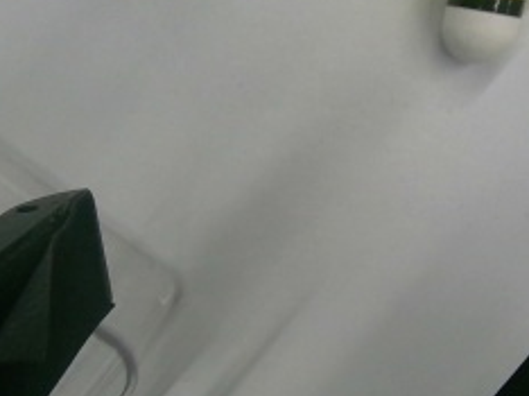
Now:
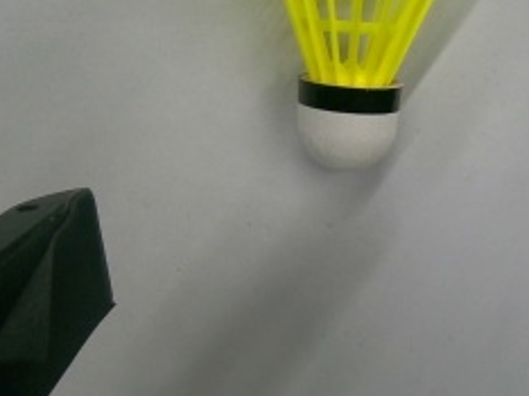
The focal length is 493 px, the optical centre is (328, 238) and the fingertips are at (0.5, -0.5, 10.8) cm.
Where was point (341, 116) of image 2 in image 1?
[482, 14]
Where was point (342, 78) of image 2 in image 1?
out of view
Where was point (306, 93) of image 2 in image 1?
out of view
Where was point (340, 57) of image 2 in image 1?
out of view
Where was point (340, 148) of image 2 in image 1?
[476, 39]
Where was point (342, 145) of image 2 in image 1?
[479, 37]
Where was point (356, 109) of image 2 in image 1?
[494, 10]
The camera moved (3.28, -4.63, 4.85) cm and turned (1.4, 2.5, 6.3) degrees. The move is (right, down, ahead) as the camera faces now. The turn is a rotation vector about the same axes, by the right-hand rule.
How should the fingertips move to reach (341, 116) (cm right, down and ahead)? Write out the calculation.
Same point in image 1: (482, 14)
Lens distortion: small
Without the rotation = (482, 14) rotated by (-1.4, -2.5, -6.3) degrees = (433, 17)
Disparity in y = 17 - 116 = -99 px
Pixels from centre = 17 - 238 = -221 px
Depth = (focal length * move down - pixels from centre * move ahead) / disparity = (493 * (-4.63) - (-221) * 4.85) / (-99) = (-2282.59 - (-1071.85)) / (-99) = -1210.74 / (-99) = 12.2 cm
Right of the camera = (x - centre x) * depth / focal length = (341 - 328) * 12.2 / 493 = 0.3 cm
Down from the camera = (y - centre y) * depth / focal length = (116 - 238) * 12.2 / 493 = -3.0 cm
From the fingertips = (right, down, depth) - fingertips = (0.3, -3.0, 12.2) - (0.5, -0.5, 10.8) = (-0.2, -2.5, 1.4) cm
Would the fingertips close on that exact spot? no
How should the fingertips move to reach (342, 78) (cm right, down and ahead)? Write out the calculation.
Same point in image 1: out of view, so can't triangulate
Depth ≈ 11.7 cm
Right of the camera = (x - centre x) * depth / focal length = (342 - 328) * 11.7 / 493 = 0.3 cm
Down from the camera = (y - centre y) * depth / focal length = (78 - 238) * 11.7 / 493 = -3.8 cm
From the fingertips = (right, down, depth) - fingertips = (0.3, -3.8, 11.7) - (0.5, -0.5, 10.8) = (-0.2, -3.3, 0.9) cm
Would the fingertips close on that exact spot? no
